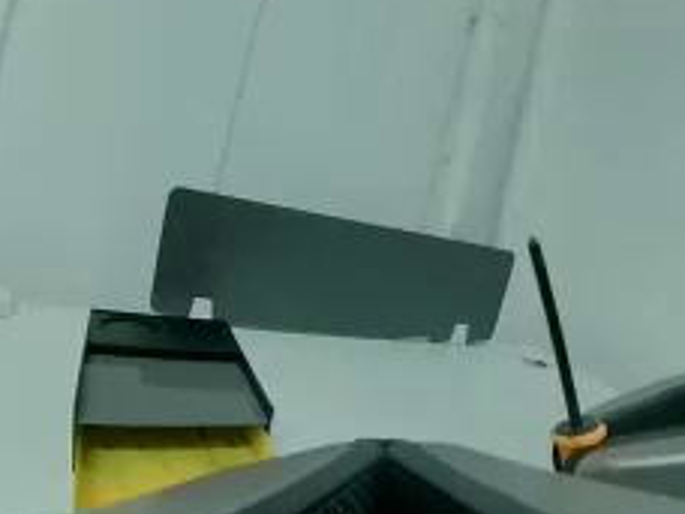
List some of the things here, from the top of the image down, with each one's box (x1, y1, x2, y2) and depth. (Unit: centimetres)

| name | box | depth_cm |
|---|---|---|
| gray desk divider | [150, 186, 514, 340] | 84.6 |
| black and yellow box | [72, 310, 273, 511] | 43.4 |

